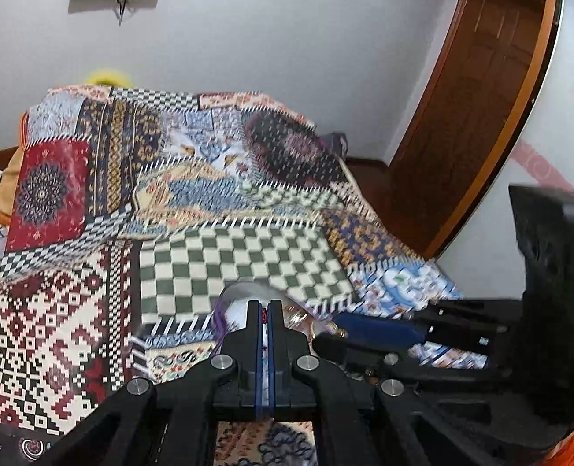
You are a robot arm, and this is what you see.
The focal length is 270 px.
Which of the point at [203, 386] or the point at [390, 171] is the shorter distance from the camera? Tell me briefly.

The point at [203, 386].

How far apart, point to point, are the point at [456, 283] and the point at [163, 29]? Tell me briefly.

Best guess: 178.1 cm.

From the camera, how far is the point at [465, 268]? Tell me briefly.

About 104.6 cm.

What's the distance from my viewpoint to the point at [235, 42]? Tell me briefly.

Maybe 105.8 cm.

